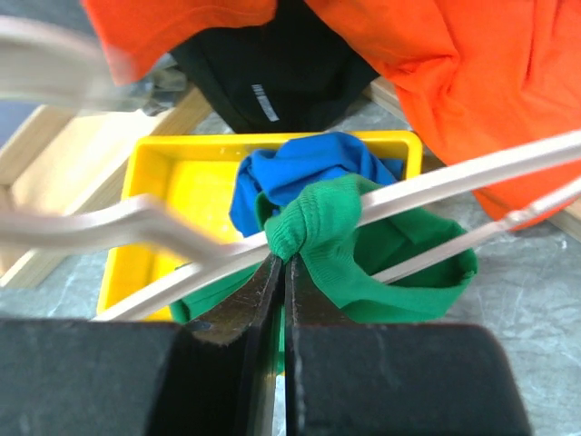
how much do we shift the wrist sideways to center the fingers on the blue garment at (305,161)
Report lengths in centimeters.
=> right by 1.1 centimetres
How far is the blue garment at (305,161) beyond where the jaws currently end, along the gripper axis? Report lengths in centimeters.
=> 17.5 centimetres
Quick sanity check: is the orange T-shirt at (483,74) closer than 16 centimetres to the end effector tips? (Y/N)
=> N
